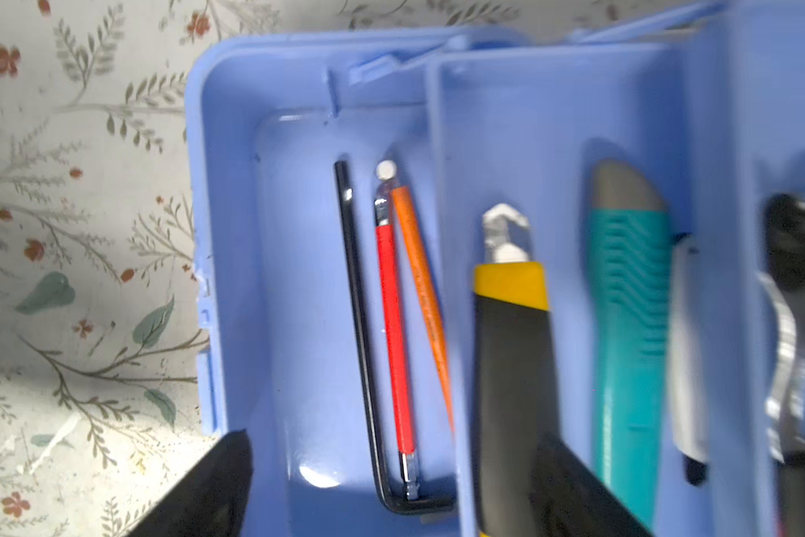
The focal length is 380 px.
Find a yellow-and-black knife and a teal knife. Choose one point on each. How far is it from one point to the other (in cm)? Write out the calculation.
Yellow-and-black knife: at (511, 353), depth ≈ 14.9 cm
Teal knife: at (629, 331), depth ≈ 15.5 cm
Gap across the image ≈ 5.0 cm
Depth gap = 15.5 − 14.9 = 0.6 cm
Distance = √(gap across the image² + depth gap²) = √(5.0² + 0.6²) = 5.0 cm
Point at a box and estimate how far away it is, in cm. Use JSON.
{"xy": [221, 142], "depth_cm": 17.2}
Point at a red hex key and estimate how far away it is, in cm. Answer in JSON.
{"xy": [395, 341], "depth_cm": 22.5}
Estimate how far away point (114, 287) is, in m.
0.22
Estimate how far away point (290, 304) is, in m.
0.23
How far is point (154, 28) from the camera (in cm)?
22.2
